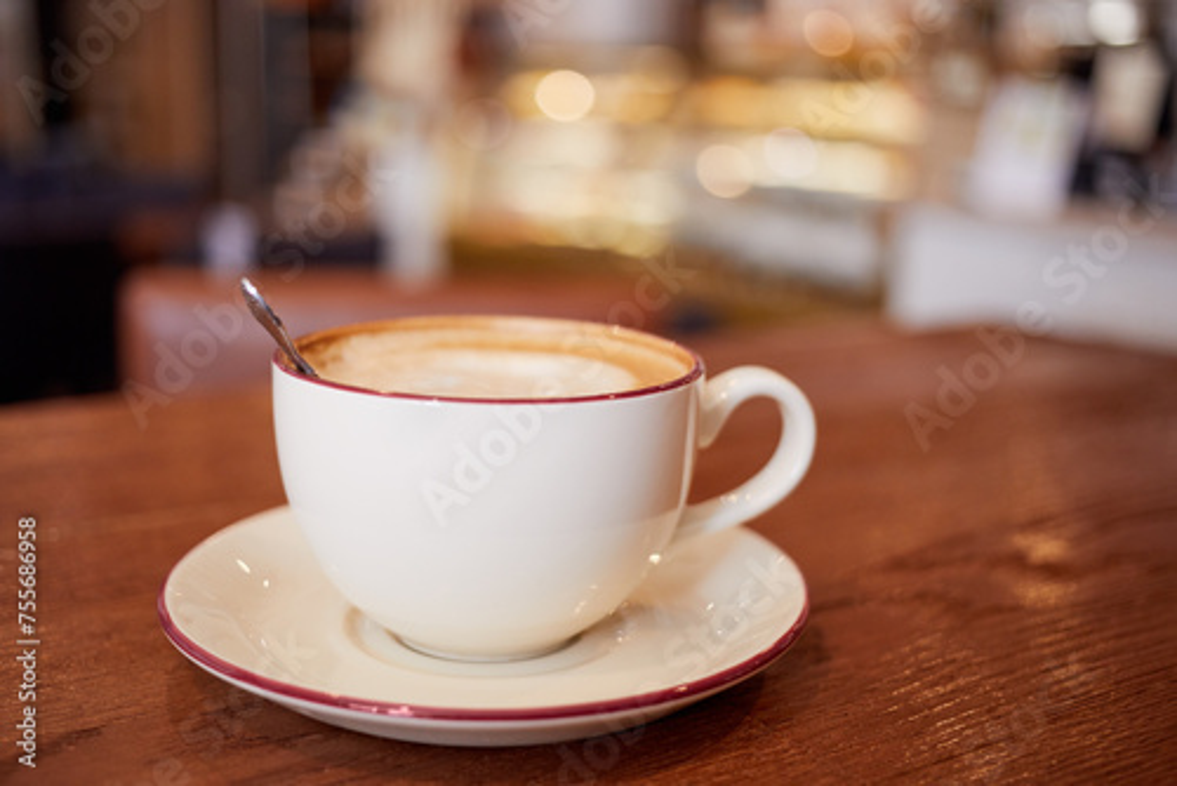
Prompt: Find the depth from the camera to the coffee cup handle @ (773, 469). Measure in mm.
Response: 489 millimetres

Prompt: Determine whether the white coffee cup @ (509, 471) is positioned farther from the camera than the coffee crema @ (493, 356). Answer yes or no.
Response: no

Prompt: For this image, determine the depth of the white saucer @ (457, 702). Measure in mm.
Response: 424 millimetres

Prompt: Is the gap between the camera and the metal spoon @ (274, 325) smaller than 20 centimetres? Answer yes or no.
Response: no

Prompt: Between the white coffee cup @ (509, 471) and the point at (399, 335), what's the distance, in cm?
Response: 8.5 centimetres

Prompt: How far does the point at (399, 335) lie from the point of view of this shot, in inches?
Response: 19.9 inches

